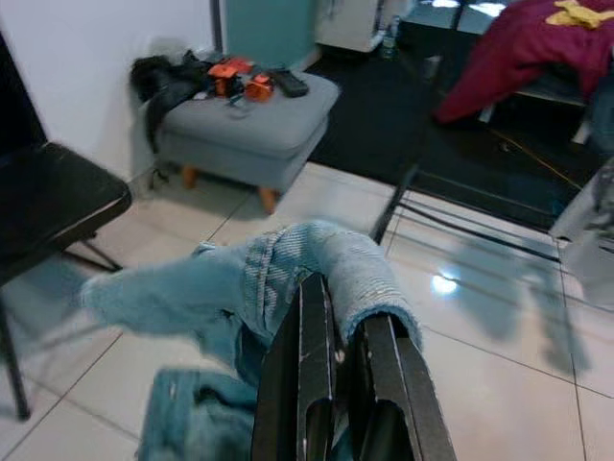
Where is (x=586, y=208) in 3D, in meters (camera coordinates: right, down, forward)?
(0.731, -0.052, 1.033)

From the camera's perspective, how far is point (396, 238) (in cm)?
128.3

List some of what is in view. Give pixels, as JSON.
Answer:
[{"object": "denim band", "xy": [337, 259]}]

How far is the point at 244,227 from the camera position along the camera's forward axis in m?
1.261

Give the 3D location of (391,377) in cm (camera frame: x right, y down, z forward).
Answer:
(1.4, 2.6, 6.8)

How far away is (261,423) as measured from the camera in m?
0.065

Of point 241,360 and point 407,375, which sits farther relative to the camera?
point 241,360

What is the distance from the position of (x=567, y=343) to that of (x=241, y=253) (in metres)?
1.197

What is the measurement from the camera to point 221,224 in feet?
4.127

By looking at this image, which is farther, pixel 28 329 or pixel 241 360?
pixel 28 329

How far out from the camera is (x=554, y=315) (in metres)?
1.113

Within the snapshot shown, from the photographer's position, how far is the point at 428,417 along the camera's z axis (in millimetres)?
66

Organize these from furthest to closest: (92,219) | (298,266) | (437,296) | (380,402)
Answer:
(437,296) > (92,219) > (298,266) > (380,402)

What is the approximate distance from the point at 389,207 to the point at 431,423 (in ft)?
3.814

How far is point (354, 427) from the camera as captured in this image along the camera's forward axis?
0.235ft

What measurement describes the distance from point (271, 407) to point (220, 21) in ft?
5.280

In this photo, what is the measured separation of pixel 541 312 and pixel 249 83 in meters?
1.073

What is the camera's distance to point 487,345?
102.0cm
